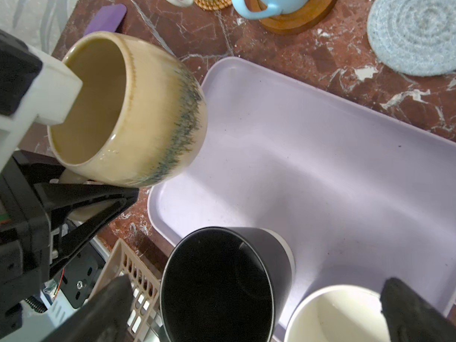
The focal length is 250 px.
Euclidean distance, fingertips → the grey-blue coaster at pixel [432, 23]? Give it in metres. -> Approximately 0.276m
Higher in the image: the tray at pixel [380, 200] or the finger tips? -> The tray at pixel [380, 200]
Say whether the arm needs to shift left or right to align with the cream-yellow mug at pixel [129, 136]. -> Left
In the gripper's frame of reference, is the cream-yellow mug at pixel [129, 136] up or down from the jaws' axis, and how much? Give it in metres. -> 0.025m up
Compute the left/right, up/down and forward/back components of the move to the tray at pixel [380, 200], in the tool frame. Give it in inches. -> 4.7in right, 2.4in down, 4.9in forward
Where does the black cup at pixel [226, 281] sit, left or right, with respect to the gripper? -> Left
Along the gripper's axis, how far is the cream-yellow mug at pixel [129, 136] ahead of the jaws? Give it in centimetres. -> Approximately 7.3cm
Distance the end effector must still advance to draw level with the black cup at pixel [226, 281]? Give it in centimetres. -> Approximately 10.4cm
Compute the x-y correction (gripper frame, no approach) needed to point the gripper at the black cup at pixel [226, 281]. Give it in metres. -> 0.023m left, 0.138m down
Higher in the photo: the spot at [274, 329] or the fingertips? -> The fingertips
